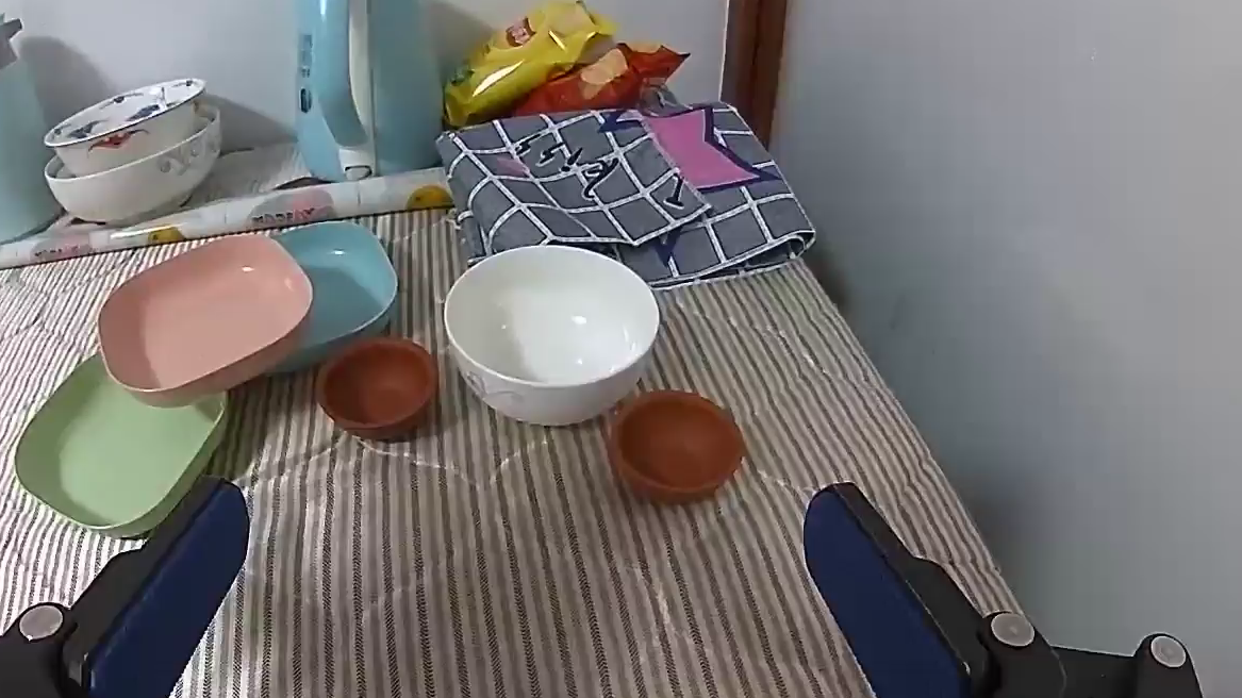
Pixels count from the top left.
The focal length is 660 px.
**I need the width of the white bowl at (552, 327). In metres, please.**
0.119 m

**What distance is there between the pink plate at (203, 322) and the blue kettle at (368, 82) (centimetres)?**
25.2 cm

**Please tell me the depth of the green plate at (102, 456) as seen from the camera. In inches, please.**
13.8 in

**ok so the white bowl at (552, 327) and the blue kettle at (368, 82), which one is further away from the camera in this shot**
The blue kettle

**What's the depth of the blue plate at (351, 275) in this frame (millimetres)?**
483 mm

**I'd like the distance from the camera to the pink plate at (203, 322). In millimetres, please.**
405 mm

